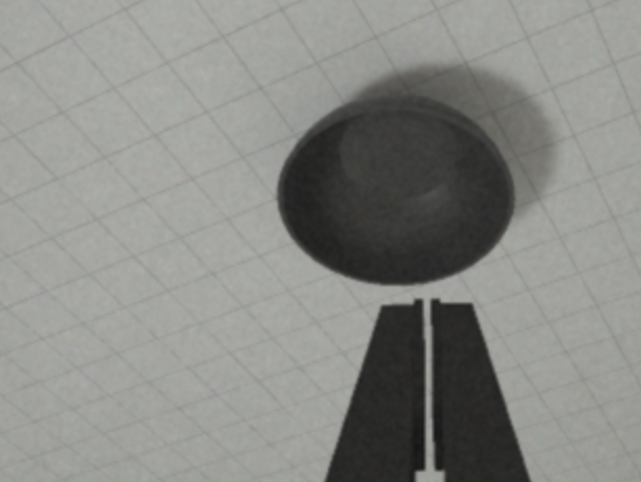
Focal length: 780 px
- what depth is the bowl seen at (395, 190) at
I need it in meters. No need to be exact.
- The distance between the lens and the bowl seen at (395, 190) is 0.45 m.
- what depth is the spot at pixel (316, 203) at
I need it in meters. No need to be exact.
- The distance between the lens and the spot at pixel (316, 203) is 0.44 m.
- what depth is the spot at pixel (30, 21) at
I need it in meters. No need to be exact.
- The distance between the lens and the spot at pixel (30, 21) is 0.41 m.
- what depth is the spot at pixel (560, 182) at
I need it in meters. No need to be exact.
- The distance between the lens and the spot at pixel (560, 182) is 0.44 m.
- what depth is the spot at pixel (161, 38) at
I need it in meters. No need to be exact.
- The distance between the lens and the spot at pixel (161, 38) is 0.40 m.
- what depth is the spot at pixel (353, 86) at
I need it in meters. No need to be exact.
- The distance between the lens and the spot at pixel (353, 86) is 0.41 m.
